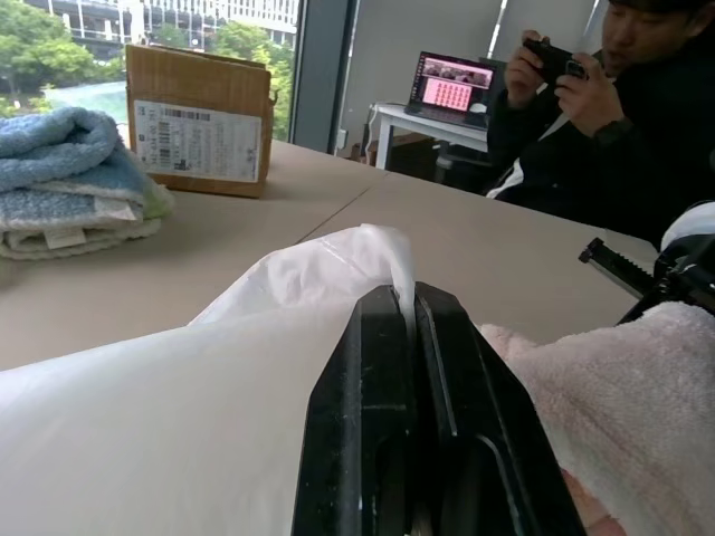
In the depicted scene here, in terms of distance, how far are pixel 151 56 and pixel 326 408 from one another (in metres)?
0.439

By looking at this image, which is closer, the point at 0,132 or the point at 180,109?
the point at 0,132

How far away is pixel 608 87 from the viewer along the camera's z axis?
735 millimetres

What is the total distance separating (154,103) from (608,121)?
0.714m

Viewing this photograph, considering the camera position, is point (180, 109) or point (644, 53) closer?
point (180, 109)

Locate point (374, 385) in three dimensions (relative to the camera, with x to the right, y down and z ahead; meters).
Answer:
(0.002, 0.016, 0.063)

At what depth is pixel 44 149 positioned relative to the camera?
0.312 meters

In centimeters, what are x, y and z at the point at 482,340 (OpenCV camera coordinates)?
(2.0, 1.1, 7.1)

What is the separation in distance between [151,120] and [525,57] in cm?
65.2

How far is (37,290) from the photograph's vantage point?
0.930 feet

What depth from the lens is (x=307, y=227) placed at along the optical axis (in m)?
0.433

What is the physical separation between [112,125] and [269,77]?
0.149 m

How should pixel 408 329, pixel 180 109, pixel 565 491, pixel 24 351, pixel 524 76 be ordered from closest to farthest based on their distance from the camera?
pixel 565 491 → pixel 408 329 → pixel 24 351 → pixel 180 109 → pixel 524 76

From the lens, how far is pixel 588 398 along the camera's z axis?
4.26 inches

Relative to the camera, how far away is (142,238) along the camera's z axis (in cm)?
36.8

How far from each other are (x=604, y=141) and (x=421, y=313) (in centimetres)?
83.3

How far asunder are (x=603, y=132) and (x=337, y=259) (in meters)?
0.803

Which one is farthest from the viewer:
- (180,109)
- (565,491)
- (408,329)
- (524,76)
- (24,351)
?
(524,76)

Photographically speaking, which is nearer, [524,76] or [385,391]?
[385,391]

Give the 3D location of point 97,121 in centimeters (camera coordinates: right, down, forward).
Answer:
(-19.0, -11.0, 31.9)

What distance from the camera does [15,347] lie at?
9.19 inches

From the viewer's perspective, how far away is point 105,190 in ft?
1.059

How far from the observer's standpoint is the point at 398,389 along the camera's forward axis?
0.062 meters
